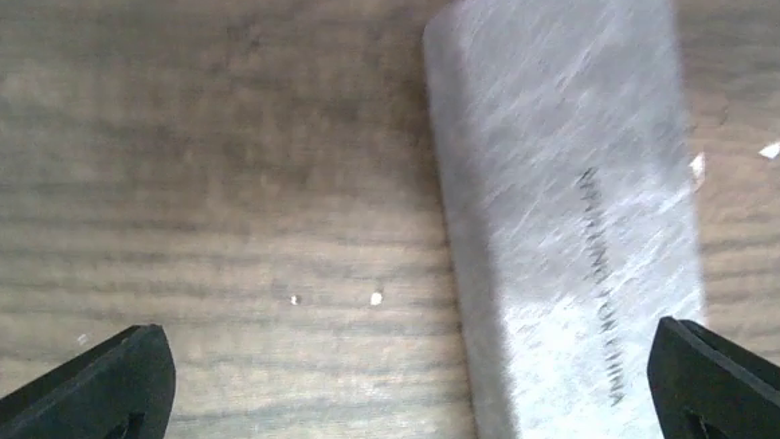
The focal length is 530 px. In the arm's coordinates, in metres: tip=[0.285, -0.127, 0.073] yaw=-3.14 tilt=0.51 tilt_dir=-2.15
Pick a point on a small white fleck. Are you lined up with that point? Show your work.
Small white fleck: at (771, 151)
Going straight down, the gripper lands at: (349, 276)
Gap right in the picture ≈ 0.167 m
Gap up in the picture ≈ 0.036 m
Picture right, in the arm's axes = (cos(yaw), sin(yaw)) = (cos(-3.14), sin(-3.14)) = (-1.000, -0.002)
Picture up, in the arm's axes = (-sin(yaw), cos(yaw)) = (0.002, -1.000)
Move = gap right * picture right + gap up * picture up = 0.167 * (-1.000, -0.002) + 0.036 * (0.002, -1.000) = (-0.167, -0.036) m
Goal = tip + move = (0.285, -0.127) + (-0.167, -0.036) = (0.118, -0.163) m
Distance to move = sqrt((-0.167)^2 + (-0.036)^2) = 0.171 m
Lined up (within 0.02 m)? 0.171 >= 0.02, so no
